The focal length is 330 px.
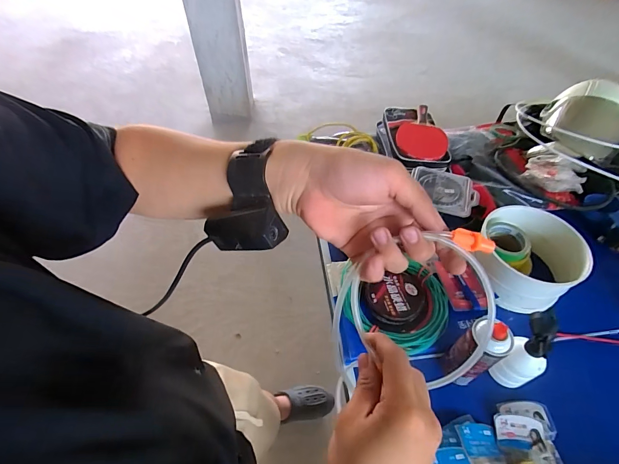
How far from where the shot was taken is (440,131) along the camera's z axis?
1002 mm

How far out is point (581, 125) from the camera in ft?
3.086

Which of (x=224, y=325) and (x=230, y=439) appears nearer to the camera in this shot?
(x=230, y=439)

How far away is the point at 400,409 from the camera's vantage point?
0.721 ft

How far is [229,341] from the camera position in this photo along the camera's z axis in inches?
57.51

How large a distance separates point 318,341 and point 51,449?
133.1cm

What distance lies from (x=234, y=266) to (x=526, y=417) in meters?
1.289

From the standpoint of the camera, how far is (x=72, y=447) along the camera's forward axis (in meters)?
0.207

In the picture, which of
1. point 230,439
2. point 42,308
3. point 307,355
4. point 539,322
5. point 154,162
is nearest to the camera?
point 42,308

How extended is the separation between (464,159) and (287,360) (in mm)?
1033

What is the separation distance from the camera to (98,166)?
305 millimetres

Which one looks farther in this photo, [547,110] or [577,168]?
[547,110]

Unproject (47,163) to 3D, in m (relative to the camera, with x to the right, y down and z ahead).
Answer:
(-0.224, -0.059, 0.283)

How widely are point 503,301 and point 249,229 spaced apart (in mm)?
663

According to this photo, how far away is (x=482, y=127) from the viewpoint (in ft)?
3.770

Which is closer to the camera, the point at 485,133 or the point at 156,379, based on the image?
the point at 156,379

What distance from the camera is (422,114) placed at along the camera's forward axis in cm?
108.8

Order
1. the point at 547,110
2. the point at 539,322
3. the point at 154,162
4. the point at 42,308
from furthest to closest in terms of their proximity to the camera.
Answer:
the point at 547,110 > the point at 539,322 > the point at 154,162 > the point at 42,308

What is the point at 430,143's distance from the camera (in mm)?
980

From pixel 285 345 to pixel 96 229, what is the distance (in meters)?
1.237

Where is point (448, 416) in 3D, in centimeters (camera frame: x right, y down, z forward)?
(25.3, 33.5, 60.2)

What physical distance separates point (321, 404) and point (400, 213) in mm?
1147

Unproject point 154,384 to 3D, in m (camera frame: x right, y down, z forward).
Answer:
(-0.147, 0.145, 0.314)
